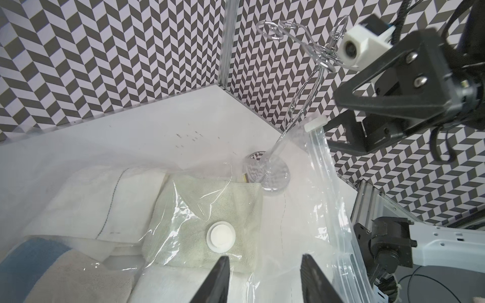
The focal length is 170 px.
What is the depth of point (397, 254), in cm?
31.0
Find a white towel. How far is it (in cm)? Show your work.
Pixel: (101, 205)
Edge pixels: (91, 239), (97, 166)
Size in the image = √((97 - 91)² + (239 - 166)²) = 73 px
Physical size ≈ 13.2 cm
Depth = focal length · physical size / size in the image = 170 · 13.2 / 73 = 30.7 cm
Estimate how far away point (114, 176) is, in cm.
34.0
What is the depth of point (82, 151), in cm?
39.7
